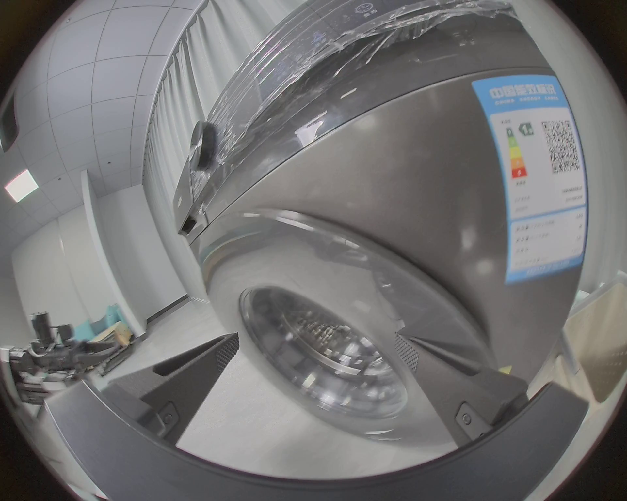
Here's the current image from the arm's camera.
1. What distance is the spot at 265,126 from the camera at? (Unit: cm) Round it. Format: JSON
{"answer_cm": 10}
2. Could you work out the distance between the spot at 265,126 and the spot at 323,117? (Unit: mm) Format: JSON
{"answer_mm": 45}
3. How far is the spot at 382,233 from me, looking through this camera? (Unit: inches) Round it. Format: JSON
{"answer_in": 4}
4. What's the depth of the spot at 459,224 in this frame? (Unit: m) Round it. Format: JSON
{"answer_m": 0.07}
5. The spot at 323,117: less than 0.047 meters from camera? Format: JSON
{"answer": false}
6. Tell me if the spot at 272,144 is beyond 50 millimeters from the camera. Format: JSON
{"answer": true}
